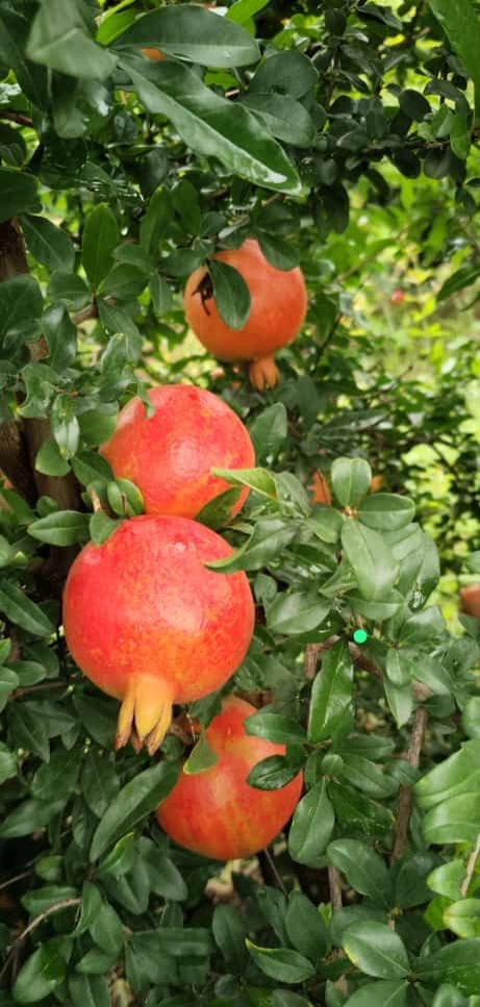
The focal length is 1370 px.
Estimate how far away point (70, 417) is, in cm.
54.0
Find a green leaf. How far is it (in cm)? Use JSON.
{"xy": [211, 123], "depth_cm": 45.0}
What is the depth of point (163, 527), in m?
0.544
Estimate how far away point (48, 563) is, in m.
0.650
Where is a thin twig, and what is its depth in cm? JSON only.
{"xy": [407, 789], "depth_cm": 61.5}
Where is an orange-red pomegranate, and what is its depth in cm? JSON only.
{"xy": [155, 620], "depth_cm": 52.1}
